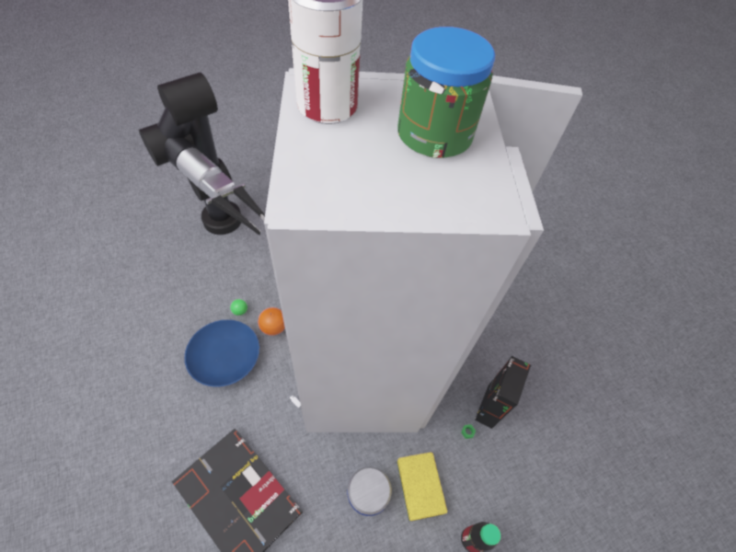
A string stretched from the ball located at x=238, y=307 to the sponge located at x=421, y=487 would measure 566 millimeters.
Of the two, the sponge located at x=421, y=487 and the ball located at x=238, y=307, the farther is the ball.
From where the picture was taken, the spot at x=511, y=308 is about 1156 millimeters away.
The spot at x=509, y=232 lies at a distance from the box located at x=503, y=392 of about 529 millimeters.
